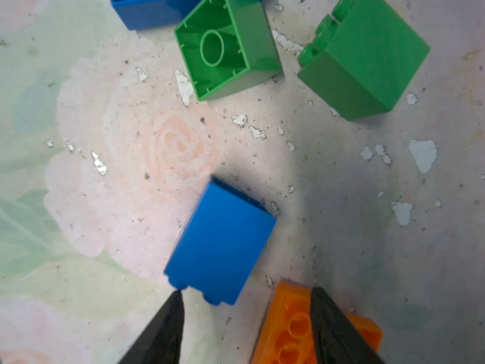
Nudging the green lego at (364,56) sideways with fingers on its left side in the camera's view: toward the gripper or away from the gripper? away from the gripper
Measuring in pixels up from the bottom edge of the photo, is the green lego at (364,56) at a greater height than the blue lego at (226,232)? yes
To push the green lego at (364,56) closer to the blue lego at (226,232), which way in the camera image should the gripper shove it, left or right? left
